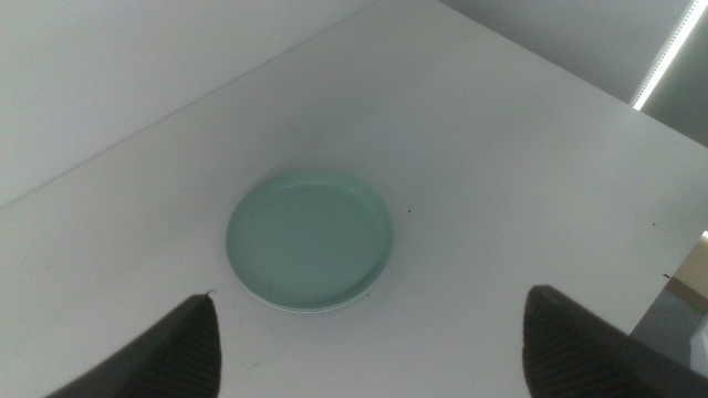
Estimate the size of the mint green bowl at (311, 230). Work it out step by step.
True size ≈ 18.5 cm
Edges: (227, 241), (392, 241)
Size in the image = 392 − 227 = 165 px
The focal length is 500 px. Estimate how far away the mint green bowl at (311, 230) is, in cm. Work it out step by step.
Distance from the camera = focal length × true size ÷ size in the image = 500 × 18.5 ÷ 165 = 56.1 cm
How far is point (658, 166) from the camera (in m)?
0.64
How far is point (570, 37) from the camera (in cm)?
85.1
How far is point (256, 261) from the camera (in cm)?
55.5
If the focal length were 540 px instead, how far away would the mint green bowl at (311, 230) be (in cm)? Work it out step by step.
Distance from the camera = focal length × true size ÷ size in the image = 540 × 18.5 ÷ 165 = 60.5 cm
